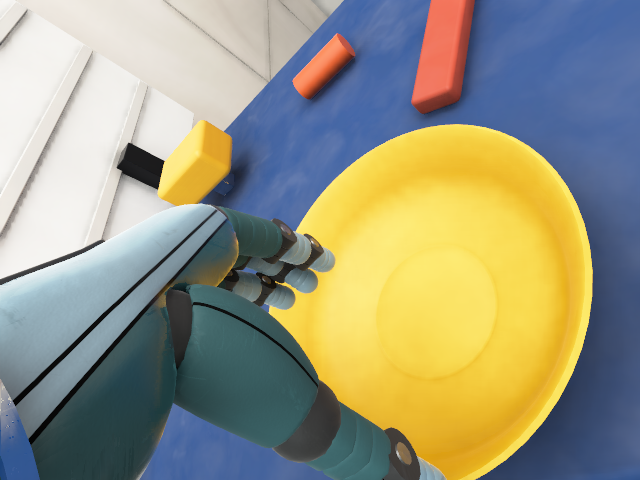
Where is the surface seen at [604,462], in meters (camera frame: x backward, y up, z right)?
(-0.160, -0.090, 0.115)

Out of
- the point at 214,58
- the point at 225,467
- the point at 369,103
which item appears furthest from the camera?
the point at 214,58

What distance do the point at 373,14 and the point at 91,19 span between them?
26.77 inches

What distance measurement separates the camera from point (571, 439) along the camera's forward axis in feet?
0.558

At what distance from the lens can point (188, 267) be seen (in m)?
0.089

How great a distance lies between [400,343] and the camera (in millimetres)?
242

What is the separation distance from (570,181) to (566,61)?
8.5 cm

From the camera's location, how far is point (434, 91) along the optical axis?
291mm

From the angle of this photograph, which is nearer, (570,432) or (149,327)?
(149,327)

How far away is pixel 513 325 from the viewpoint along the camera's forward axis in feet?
0.636

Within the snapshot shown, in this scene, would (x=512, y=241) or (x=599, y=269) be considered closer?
(x=599, y=269)

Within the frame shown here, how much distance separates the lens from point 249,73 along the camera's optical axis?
1205 millimetres

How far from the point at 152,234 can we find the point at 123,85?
0.749m

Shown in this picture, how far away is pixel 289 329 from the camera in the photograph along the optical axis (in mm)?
267

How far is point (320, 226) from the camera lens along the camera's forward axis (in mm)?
283

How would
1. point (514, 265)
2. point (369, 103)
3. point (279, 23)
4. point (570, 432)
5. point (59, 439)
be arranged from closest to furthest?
1. point (59, 439)
2. point (570, 432)
3. point (514, 265)
4. point (369, 103)
5. point (279, 23)

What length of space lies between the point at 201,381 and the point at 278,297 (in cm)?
11.0

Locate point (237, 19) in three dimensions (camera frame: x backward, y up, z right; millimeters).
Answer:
(-1340, 750, -281)

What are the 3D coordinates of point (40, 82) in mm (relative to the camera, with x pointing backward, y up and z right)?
(-586, 234, -416)

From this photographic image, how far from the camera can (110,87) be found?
26.94 inches

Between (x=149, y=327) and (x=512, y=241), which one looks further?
(x=512, y=241)

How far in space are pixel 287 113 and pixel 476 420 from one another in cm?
41.5

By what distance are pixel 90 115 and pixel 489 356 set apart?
0.668 meters
